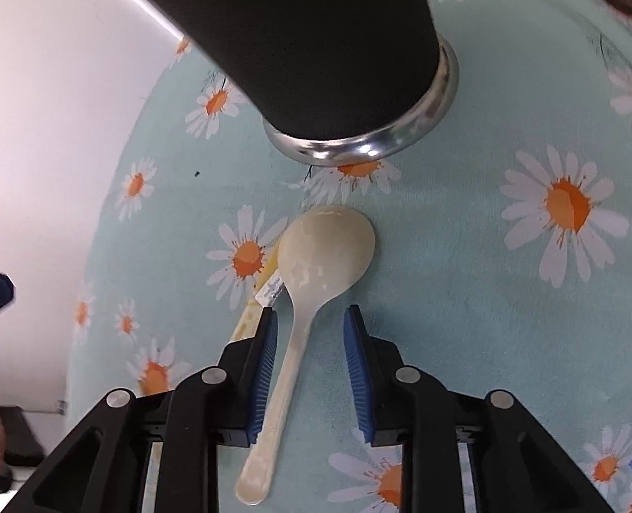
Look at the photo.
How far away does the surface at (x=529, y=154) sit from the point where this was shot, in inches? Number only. 4.4
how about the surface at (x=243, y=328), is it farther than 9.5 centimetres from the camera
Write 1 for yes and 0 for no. 1
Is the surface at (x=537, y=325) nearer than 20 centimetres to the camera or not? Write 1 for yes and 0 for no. 1
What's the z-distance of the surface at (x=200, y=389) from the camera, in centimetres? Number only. 7.3
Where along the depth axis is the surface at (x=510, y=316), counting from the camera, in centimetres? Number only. 10.4
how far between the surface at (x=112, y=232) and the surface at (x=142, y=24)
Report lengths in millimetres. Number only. 1508
